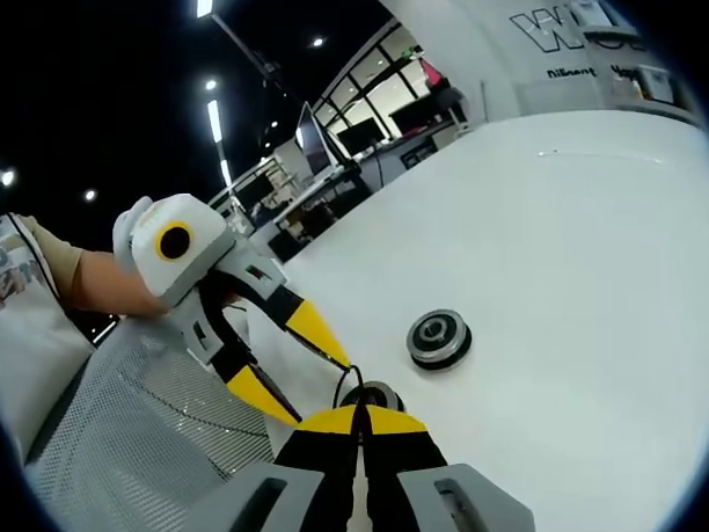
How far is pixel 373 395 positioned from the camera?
13.7 centimetres

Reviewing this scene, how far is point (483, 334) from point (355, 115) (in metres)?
4.262

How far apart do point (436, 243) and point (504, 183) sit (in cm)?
16.2

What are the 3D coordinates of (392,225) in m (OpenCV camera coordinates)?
(0.061, -0.067, 0.397)

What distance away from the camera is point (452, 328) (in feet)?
0.482

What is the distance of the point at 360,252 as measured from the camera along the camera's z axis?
0.378 m

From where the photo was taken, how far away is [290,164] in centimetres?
412.0

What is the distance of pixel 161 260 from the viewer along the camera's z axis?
4.78 inches

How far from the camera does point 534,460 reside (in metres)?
0.065

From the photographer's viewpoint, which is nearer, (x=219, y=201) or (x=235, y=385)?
(x=235, y=385)

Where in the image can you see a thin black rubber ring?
(340, 386)

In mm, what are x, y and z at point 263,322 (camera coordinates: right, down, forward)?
(-151, 92, 378)

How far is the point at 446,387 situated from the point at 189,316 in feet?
0.586

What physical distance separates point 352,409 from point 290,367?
167mm

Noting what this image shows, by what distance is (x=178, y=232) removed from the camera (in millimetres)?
128

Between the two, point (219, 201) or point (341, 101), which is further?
point (219, 201)

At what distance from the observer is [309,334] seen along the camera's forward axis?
13.8 cm

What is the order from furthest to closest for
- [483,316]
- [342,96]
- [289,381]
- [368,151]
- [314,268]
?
[342,96], [368,151], [314,268], [289,381], [483,316]
